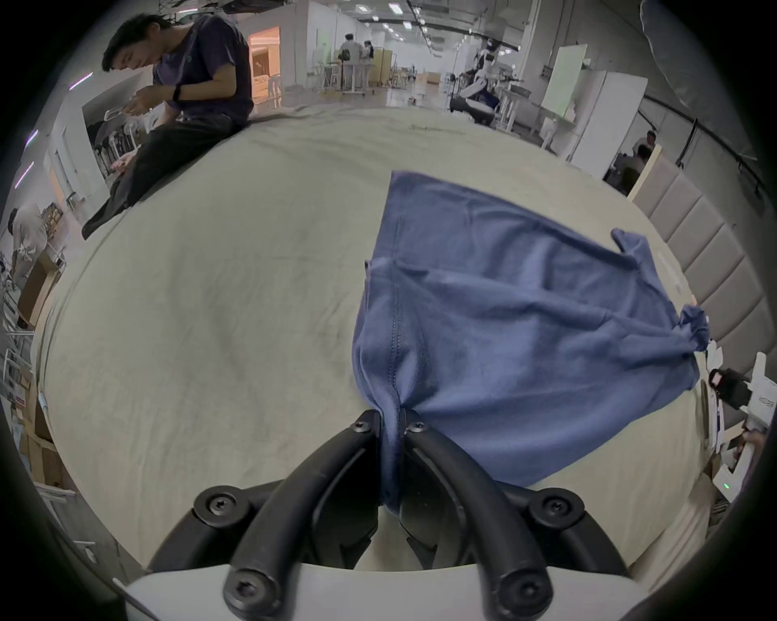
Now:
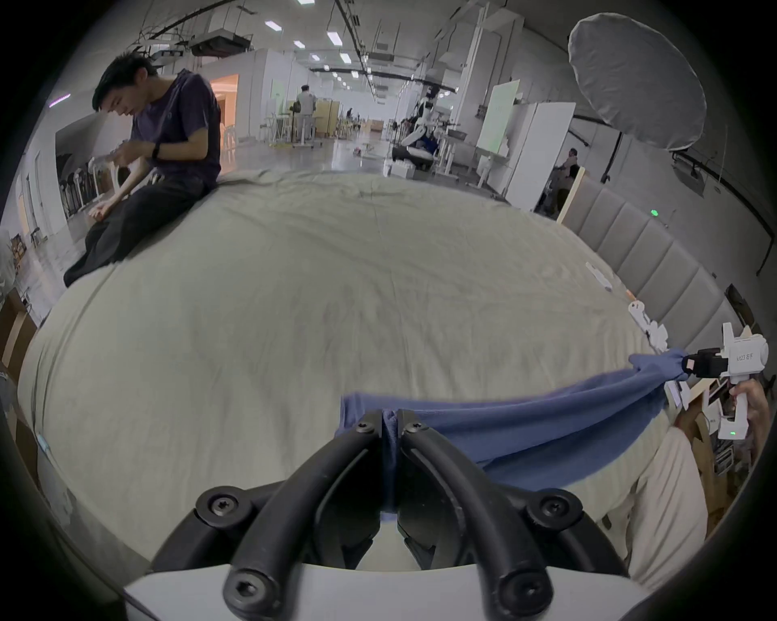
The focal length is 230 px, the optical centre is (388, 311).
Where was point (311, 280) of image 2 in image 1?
[331, 208]
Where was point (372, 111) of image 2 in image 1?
[428, 63]
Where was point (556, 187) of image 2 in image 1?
[622, 165]
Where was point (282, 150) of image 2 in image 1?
[331, 97]
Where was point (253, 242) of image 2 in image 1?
[271, 168]
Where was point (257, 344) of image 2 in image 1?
[240, 290]
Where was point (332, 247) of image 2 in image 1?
[367, 173]
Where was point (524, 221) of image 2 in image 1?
[596, 187]
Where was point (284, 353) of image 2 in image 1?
[271, 304]
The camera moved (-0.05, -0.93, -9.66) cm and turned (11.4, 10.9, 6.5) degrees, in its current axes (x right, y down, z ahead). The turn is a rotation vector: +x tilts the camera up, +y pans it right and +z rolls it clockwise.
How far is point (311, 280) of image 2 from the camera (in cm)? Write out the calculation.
Same point in image 1: (331, 208)
Lens distortion: too large to triangulate
Depth by eye ~ 32.3 cm
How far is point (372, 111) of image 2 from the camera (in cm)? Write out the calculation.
Same point in image 1: (428, 63)
Lens distortion: too large to triangulate
Depth by eye ~ 452.1 cm
